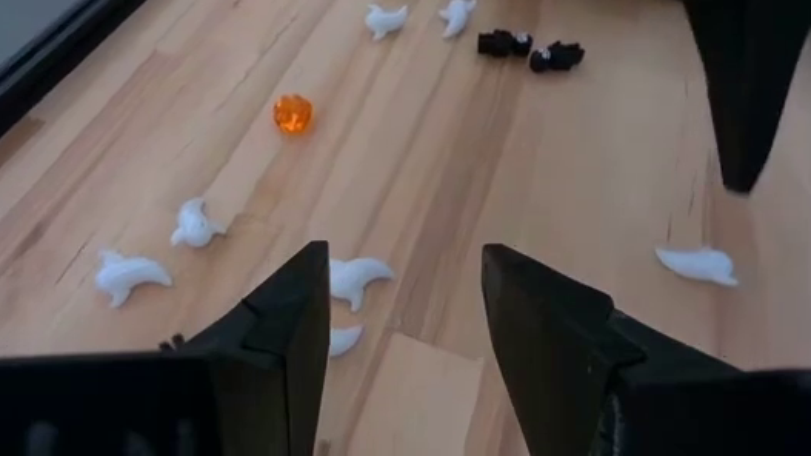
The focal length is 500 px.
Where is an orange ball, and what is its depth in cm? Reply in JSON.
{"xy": [291, 110], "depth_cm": 28.6}
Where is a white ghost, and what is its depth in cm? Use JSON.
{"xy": [459, 8], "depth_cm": 34.0}
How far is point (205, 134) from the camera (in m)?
0.288
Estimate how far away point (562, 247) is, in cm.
24.6
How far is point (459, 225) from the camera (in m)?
0.253
